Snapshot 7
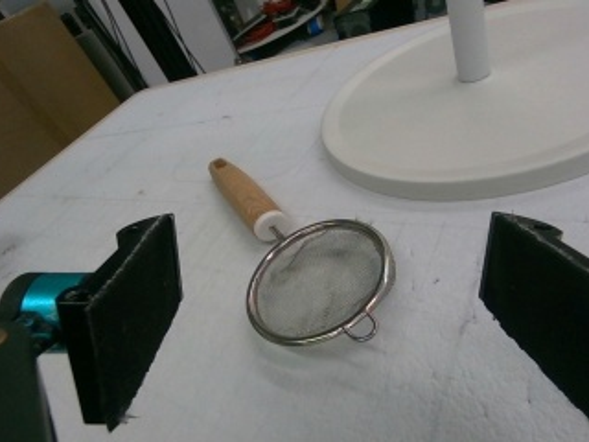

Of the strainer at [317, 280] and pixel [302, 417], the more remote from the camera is the strainer at [317, 280].
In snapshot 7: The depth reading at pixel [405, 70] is 299 millimeters.
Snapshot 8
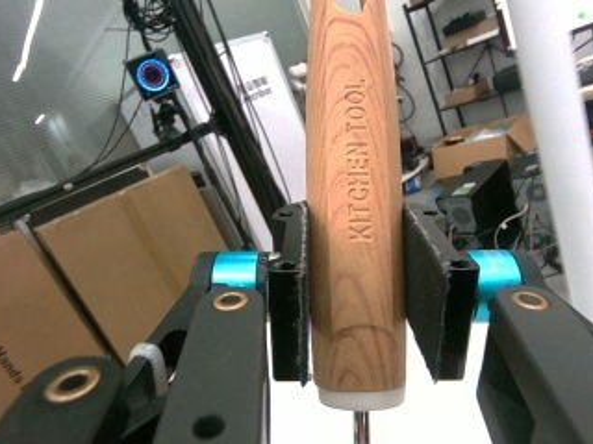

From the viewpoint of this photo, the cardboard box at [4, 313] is 1645 millimeters away.
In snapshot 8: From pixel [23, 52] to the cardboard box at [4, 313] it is 1526 millimeters.
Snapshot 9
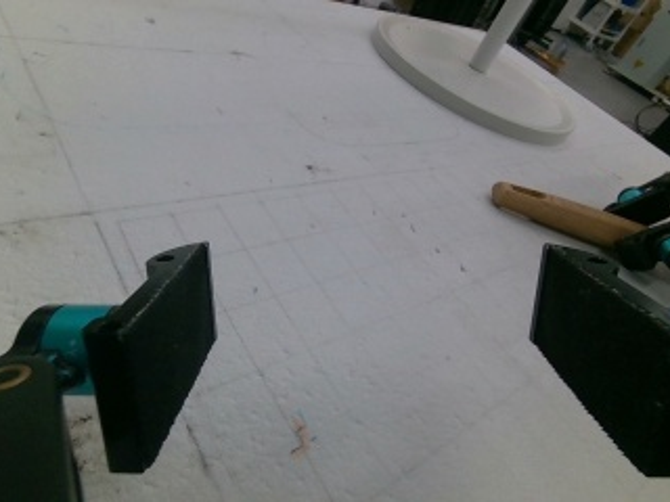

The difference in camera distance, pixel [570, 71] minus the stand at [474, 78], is 2631 millimeters.
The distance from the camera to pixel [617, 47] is 3380 millimeters.
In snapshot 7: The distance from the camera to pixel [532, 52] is 247 millimeters.
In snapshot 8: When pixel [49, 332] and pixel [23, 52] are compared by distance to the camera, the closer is pixel [49, 332].
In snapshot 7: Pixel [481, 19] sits 227 millimeters from the camera.
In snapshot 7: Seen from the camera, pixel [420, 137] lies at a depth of 229 millimeters.
